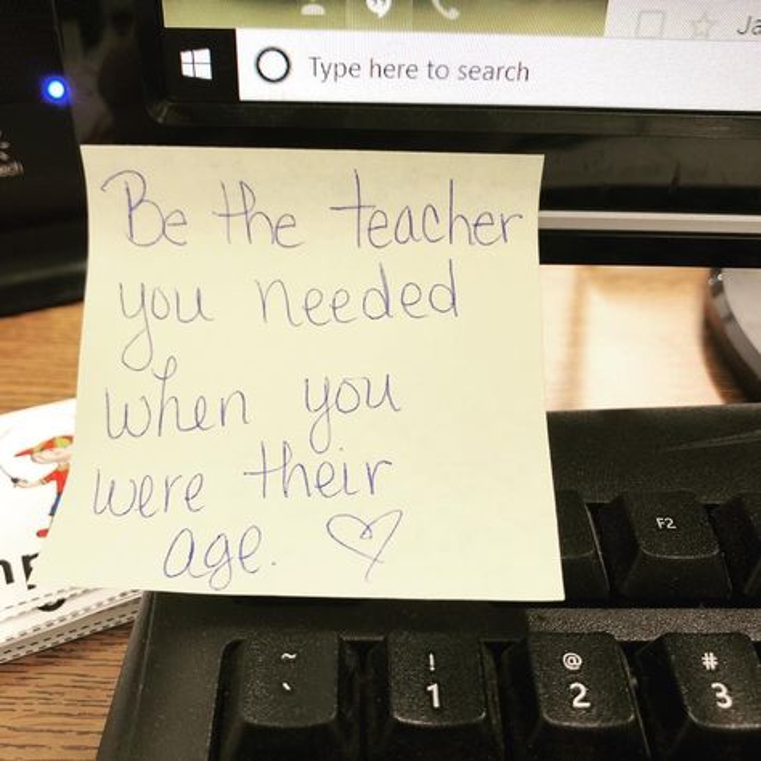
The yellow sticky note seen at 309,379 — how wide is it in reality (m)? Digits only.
0.071
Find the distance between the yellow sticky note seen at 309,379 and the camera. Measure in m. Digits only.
0.215
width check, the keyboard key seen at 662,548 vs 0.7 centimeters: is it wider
yes
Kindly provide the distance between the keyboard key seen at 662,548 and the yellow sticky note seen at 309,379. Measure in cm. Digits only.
5.9
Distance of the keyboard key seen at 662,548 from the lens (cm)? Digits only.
20.4
